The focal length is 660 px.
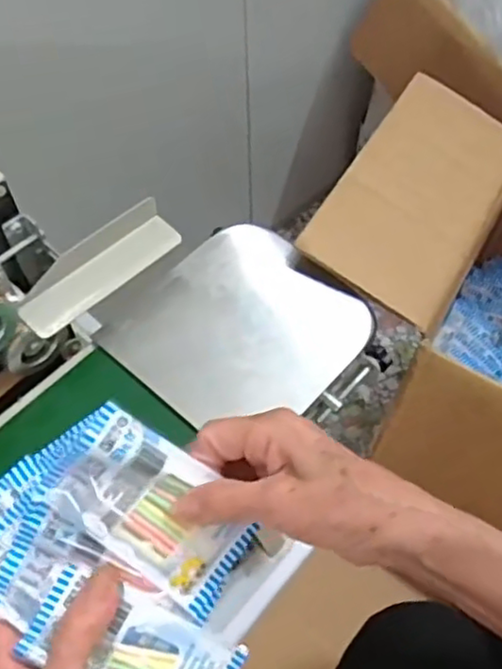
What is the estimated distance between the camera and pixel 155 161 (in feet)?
2.60

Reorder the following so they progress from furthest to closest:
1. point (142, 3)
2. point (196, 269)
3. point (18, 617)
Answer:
point (142, 3) > point (196, 269) > point (18, 617)

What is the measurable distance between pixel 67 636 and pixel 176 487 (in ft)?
0.28

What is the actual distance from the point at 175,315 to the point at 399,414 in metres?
0.19

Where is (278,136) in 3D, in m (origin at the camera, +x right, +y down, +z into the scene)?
(0.044, -0.299, 0.991)

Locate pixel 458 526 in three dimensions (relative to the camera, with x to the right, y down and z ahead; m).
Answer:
(0.098, 0.091, 0.302)

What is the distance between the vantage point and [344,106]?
0.96 metres

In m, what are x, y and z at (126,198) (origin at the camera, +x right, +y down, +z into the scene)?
(-0.143, -0.159, 0.789)

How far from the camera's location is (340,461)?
0.31 meters

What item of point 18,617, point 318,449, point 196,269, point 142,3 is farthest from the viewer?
point 142,3

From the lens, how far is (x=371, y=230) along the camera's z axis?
52.8cm

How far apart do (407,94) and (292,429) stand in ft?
1.28

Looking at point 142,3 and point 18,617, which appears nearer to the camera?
point 18,617

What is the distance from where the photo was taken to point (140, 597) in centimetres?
34.9

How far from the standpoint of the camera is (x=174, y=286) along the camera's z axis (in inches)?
20.27

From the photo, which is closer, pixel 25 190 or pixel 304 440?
pixel 304 440

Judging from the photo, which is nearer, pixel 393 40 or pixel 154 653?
pixel 154 653

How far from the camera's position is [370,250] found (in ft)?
1.70

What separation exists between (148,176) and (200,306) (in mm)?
345

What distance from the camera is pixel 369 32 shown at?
32.83 inches

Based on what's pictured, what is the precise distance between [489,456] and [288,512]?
24.1 cm

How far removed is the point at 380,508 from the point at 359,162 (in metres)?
0.34

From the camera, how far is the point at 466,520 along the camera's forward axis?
1.012ft
